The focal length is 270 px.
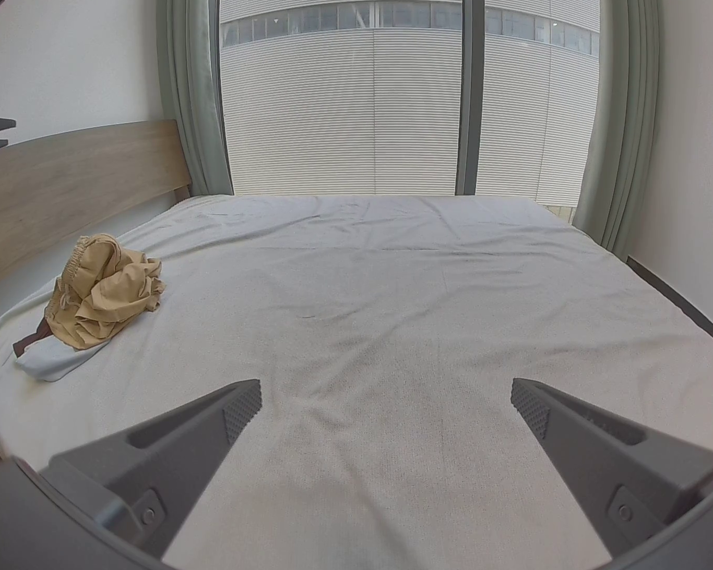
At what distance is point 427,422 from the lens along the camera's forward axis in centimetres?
32.6

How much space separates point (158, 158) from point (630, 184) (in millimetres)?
2552

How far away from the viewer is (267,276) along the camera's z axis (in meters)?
0.67

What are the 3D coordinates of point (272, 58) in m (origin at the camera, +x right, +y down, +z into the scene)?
(-0.500, -1.214, 1.150)

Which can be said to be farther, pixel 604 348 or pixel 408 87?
pixel 408 87

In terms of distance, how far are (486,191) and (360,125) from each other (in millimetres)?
777

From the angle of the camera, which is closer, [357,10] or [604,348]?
[604,348]

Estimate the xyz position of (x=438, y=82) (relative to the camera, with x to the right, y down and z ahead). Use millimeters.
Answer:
(410, -1050, 1128)

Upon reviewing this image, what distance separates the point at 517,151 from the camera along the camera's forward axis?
45.41 inches

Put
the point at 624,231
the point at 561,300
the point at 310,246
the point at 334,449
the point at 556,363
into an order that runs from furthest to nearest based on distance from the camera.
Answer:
the point at 624,231, the point at 310,246, the point at 561,300, the point at 556,363, the point at 334,449

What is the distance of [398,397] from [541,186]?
1.46 meters

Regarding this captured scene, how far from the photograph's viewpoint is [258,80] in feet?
4.00

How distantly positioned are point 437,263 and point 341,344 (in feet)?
1.18

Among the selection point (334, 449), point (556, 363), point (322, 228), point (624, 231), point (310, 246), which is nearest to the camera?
point (334, 449)

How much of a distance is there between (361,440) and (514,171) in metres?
1.46

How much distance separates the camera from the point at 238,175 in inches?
59.50

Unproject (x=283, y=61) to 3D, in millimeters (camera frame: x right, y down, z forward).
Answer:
(-434, -1190, 1156)

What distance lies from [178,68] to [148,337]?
4.735 ft

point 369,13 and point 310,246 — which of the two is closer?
point 310,246

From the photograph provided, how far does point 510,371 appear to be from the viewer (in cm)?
36.8

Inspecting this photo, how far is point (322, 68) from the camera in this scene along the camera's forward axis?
1.16m

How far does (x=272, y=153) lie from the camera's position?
1.43 metres

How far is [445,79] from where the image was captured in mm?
1111
